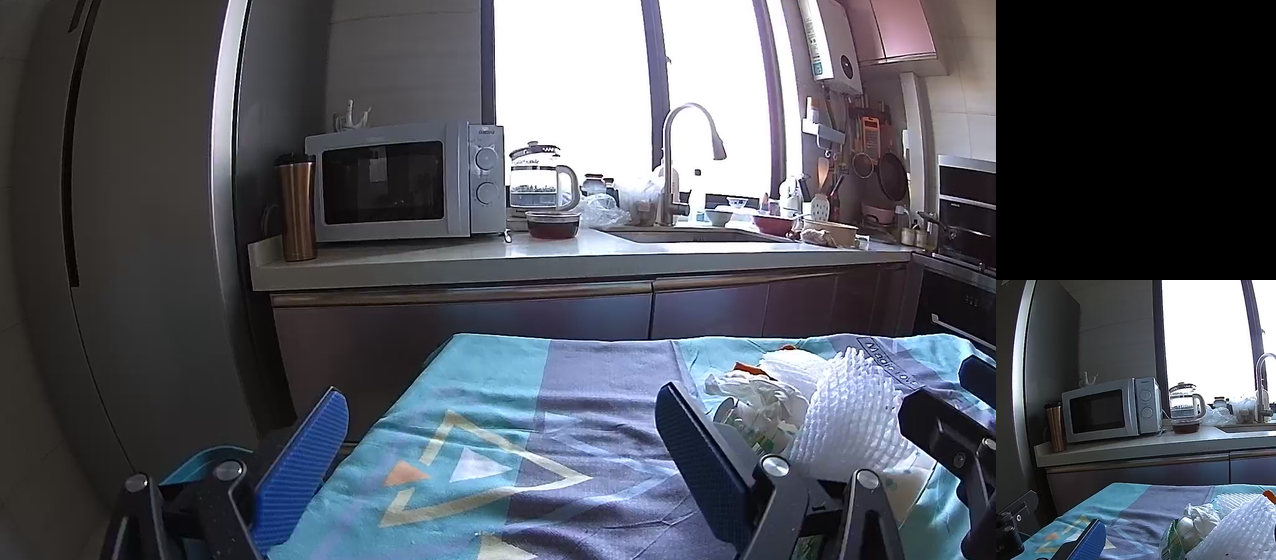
Question: Tell me which of the crumpled white tissue seen at (1199,517) and the point at (1080,406) sits nearer to the lens.
Answer: crumpled white tissue seen at (1199,517)

Question: What is the depth value of the sink tap seen at (1258,390) in m? Roughly is fine. Number only.
Answer: 1.07

Question: Estimate the camera's range to the microwave seen at (1110,410). I need it in m. Roughly is fine. Number only.
Answer: 0.92

Question: From where this photo was taken, how far away is the kitchen counter seen at (1187,440) in m? Roughly is fine. Number only.
Answer: 0.69

Question: If I'm looking through this camera, how far away is the point at (1169,296) in m? Roughly is fine. Number only.
Answer: 1.34

